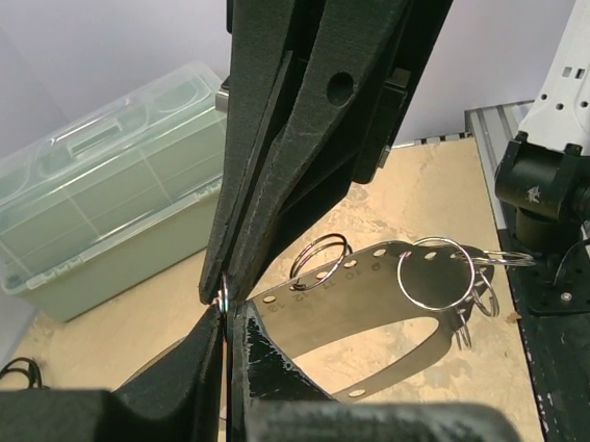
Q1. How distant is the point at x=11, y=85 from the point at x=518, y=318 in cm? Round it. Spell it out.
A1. eighty-six centimetres

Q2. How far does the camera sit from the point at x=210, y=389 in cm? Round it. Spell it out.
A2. eight centimetres

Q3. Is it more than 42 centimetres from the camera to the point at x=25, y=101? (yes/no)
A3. yes

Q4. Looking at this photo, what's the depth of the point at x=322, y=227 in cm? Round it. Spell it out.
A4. sixty-eight centimetres

